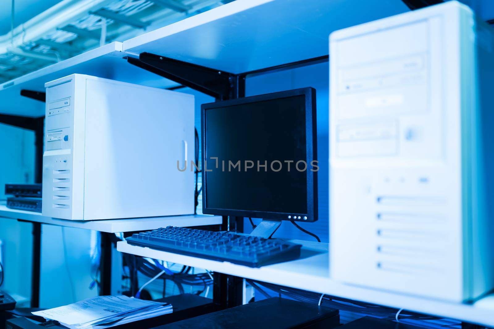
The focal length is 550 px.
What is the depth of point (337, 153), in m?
1.008
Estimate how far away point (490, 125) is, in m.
1.009
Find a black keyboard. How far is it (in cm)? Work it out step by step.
Location: (218, 245)
Edges: (127, 238), (299, 254)
Size in the image = sqrt((299 - 127)**2 + (254 - 238)**2) = 173 px
Physical size ~ 38.8 cm
Distance = focal length * physical size / size in the image = 550 * 38.8 / 173 = 123.4 cm
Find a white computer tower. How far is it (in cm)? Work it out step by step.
Location: (116, 149)
Edges: (45, 137), (189, 163)
Size in the image = sqrt((189 - 45)**2 + (163 - 137)**2) = 146 px
Physical size ~ 41.6 cm
Distance = focal length * physical size / size in the image = 550 * 41.6 / 146 = 156.7 cm
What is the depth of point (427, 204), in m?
0.927
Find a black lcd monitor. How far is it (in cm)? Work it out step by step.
Location: (261, 156)
Edges: (254, 217), (268, 94)
Size in the image = sqrt((268 - 254)**2 + (217 - 94)**2) = 124 px
Physical size ~ 32.3 cm
Distance = focal length * physical size / size in the image = 550 * 32.3 / 124 = 143.3 cm
